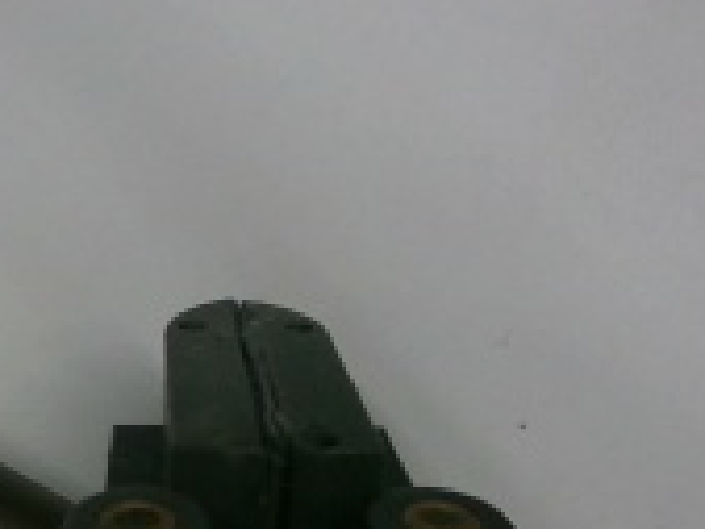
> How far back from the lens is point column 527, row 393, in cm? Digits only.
13
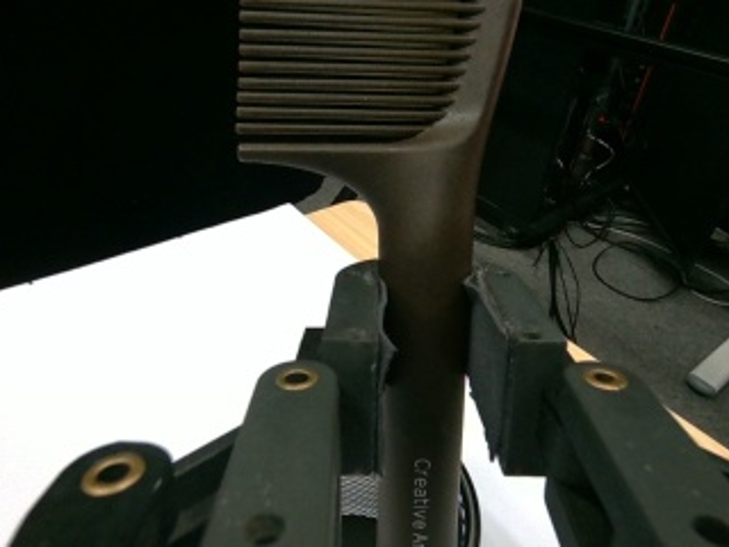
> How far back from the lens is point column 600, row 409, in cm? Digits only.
6
